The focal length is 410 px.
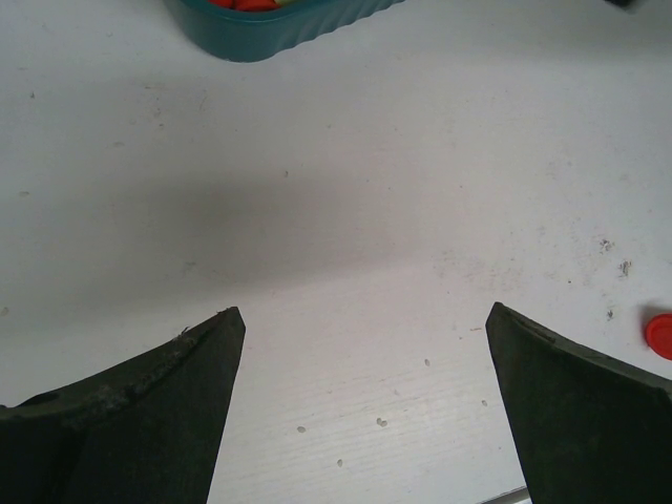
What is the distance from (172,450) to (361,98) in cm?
25.6

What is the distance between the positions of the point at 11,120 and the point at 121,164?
6.1cm

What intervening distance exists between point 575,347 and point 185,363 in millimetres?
91

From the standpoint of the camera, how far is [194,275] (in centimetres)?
24.8

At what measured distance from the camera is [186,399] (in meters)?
0.093

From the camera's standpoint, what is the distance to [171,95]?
0.253m

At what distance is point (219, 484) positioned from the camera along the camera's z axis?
24.2 cm

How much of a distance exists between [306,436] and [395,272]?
0.120 meters

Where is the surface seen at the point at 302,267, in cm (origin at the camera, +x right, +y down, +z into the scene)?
(-2.2, 0.9, 26.6)

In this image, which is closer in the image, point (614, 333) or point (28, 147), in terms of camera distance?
point (28, 147)

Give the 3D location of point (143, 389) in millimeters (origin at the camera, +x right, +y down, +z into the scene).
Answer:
(-37, 26, 77)

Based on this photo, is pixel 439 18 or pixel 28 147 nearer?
pixel 28 147

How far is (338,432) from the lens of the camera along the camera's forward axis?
262 millimetres

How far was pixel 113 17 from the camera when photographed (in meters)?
0.248

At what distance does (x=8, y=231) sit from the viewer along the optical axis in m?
0.225

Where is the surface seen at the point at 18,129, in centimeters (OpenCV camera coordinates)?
(-18.0, -7.0, 23.0)

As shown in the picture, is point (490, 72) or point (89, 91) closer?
point (89, 91)

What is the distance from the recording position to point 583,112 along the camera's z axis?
0.338 m

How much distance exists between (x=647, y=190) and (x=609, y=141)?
5.5cm

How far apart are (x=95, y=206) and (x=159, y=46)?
10.7cm

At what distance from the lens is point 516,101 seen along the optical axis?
32.1 cm

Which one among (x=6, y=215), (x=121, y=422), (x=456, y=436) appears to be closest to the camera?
(x=121, y=422)

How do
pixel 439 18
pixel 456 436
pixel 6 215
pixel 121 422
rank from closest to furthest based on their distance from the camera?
1. pixel 121 422
2. pixel 6 215
3. pixel 456 436
4. pixel 439 18
